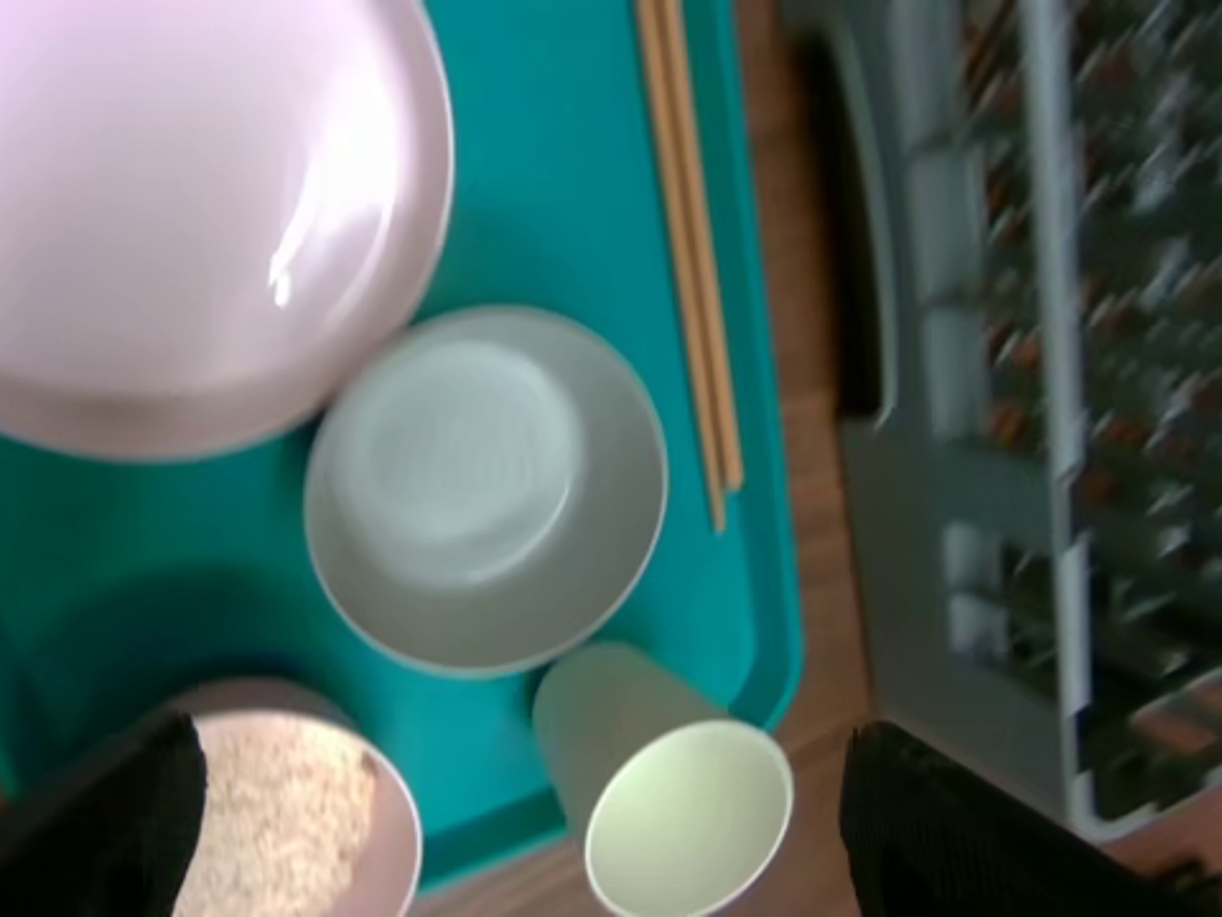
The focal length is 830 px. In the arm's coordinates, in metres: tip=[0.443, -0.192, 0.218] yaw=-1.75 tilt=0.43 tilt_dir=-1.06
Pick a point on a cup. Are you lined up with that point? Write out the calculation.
Cup: pixel (673, 785)
Where the gripper would land: (333, 465)
Gap right in the image ≈ 0.109 m
Gap up in the image ≈ -0.114 m
Image right, in the arm's axes = (cos(yaw), sin(yaw)) = (cos(-1.75), sin(-1.75)) = (-0.178, -0.984)
Image up, in the arm's axes = (-sin(yaw), cos(yaw)) = (0.984, -0.178)
Move = gap right × image right + gap up × image up = 0.109 × (-0.178, -0.984) + (-0.114) × (0.984, -0.178) = (-0.132, -0.087) m
Goal = tip + move = (0.443, -0.192) + (-0.132, -0.087) = (0.311, -0.279) m
Length of the move = √((-0.132)² + (-0.087)²) = 0.158 m
Lined up (within 0.02 m)? 0.158 ≥ 0.02, so no
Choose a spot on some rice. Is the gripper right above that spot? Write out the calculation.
Rice: pixel (288, 765)
Where the gripper would land: (333, 465)
Gap right in the image ≈ -0.017 m
Gap up in the image ≈ -0.115 m
Image right, in the arm's axes = (cos(yaw), sin(yaw)) = (cos(-1.75), sin(-1.75)) = (-0.178, -0.984)
Image up, in the arm's axes = (-sin(yaw), cos(yaw)) = (0.984, -0.178)
Move = gap right × image right + gap up × image up = -0.017 × (-0.178, -0.984) + (-0.115) × (0.984, -0.178) = (-0.110, 0.037) m
Goal = tip + move = (0.443, -0.192) + (-0.110, 0.037) = (0.333, -0.155) m
Length of the move = √((-0.110)² + 0.037²) = 0.116 m
Lined up (within 0.02 m)? 0.116 ≥ 0.02, so no
